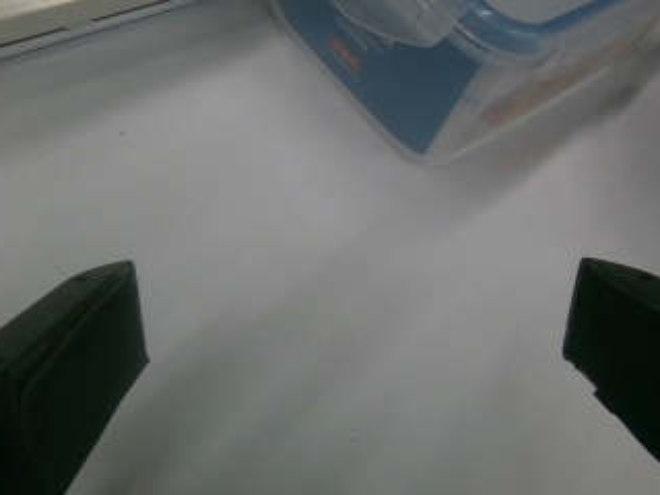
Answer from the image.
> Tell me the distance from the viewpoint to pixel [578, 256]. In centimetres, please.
18.5 centimetres
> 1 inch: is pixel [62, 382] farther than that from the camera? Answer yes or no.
yes
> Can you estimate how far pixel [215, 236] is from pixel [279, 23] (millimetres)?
115 millimetres
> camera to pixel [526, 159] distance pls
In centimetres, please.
20.4 centimetres
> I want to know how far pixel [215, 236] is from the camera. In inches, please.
5.8 inches
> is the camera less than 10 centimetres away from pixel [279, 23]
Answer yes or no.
no
